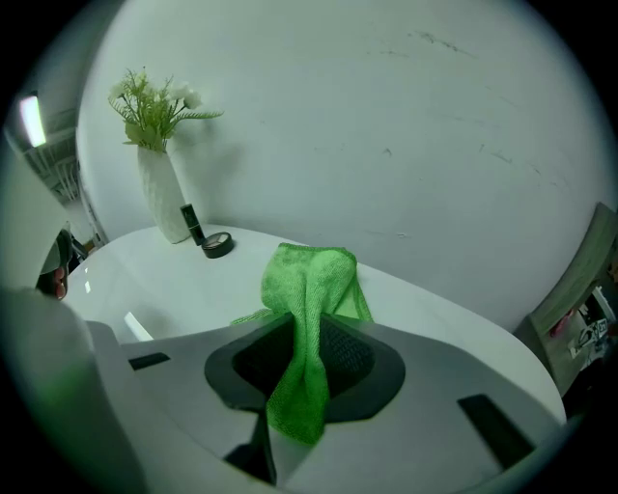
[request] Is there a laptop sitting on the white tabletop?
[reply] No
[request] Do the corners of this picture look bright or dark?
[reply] Dark, nearly black
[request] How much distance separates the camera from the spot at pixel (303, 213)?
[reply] Depth: 24.3 cm.
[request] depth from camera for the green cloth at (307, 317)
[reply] About 10.6 cm.
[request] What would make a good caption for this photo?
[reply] A gripper holds a green cloth over a white table with a vase of flowers near the wall.
